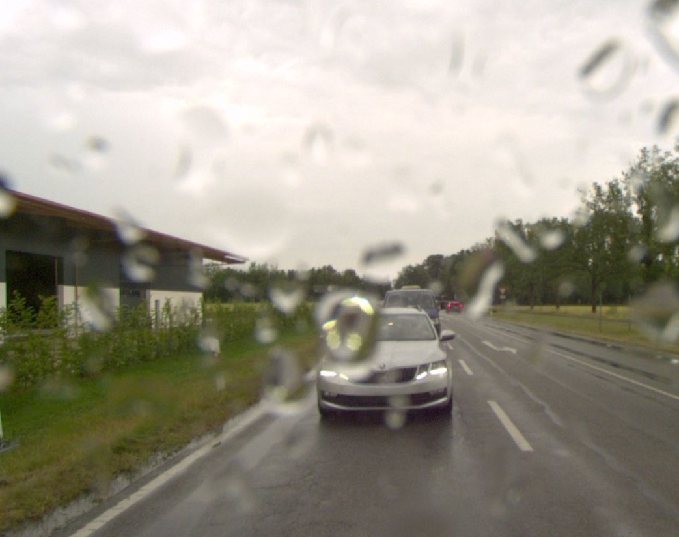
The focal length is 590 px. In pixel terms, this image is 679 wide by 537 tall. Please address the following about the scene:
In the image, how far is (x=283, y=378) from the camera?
12.1 meters

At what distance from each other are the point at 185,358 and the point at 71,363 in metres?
6.12

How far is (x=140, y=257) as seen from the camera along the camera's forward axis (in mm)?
54743

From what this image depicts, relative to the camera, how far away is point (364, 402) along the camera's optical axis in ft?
22.9

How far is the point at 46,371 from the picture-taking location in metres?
12.9

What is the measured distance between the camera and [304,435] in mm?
7371

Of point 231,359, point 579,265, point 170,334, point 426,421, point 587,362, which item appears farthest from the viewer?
point 579,265

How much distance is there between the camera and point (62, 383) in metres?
12.2

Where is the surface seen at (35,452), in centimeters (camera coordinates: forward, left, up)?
(817, 394, -245)

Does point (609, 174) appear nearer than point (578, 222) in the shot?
Yes

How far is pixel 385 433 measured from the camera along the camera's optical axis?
280 inches

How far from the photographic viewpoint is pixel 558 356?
42.0 feet

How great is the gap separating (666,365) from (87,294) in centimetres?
4287

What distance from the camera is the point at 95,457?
6.20 m

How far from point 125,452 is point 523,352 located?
987 cm

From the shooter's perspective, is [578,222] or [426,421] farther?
[578,222]

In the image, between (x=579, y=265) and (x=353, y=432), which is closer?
(x=353, y=432)

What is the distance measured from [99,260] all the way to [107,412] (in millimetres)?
39855

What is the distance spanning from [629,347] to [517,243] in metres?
61.4

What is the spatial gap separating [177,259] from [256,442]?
58.3 m

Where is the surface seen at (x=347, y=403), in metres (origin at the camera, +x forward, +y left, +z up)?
(7.07, -0.14, -1.63)

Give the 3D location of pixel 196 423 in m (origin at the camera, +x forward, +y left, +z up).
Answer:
(7.87, 1.80, -2.04)

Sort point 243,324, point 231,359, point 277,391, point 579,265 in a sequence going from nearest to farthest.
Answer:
point 277,391 → point 231,359 → point 243,324 → point 579,265
